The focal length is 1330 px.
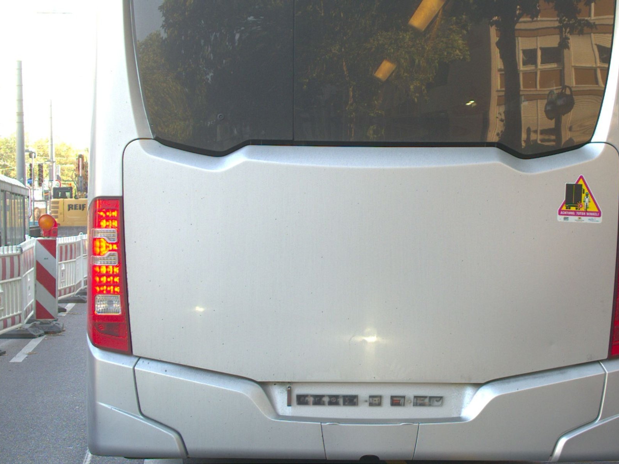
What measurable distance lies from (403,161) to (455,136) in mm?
245

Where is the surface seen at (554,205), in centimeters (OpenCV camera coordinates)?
(105, -11, 571)

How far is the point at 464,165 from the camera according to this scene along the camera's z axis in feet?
18.7

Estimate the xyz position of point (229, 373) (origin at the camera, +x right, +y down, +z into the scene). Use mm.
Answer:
(-344, 610, 5740)

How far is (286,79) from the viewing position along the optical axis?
18.7 feet

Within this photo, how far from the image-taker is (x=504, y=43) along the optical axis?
5710mm

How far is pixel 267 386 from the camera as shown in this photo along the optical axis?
570cm

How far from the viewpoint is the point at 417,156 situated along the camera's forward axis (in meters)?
5.80

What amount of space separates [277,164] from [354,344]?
84 cm

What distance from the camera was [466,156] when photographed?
574 centimetres

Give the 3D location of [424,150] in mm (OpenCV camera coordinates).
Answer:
(494, -345, 5684)

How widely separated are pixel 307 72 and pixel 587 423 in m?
1.93

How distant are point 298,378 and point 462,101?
4.51ft

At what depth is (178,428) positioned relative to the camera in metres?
5.71

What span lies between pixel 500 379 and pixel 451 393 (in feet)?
0.72

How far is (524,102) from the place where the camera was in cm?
573

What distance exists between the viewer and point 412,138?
18.8ft

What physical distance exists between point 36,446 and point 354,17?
419 centimetres
